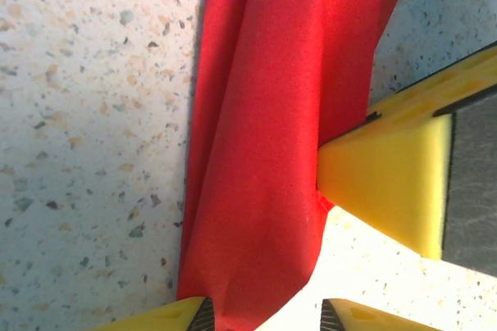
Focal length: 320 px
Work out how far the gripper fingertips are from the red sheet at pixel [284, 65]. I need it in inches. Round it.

3 inches.

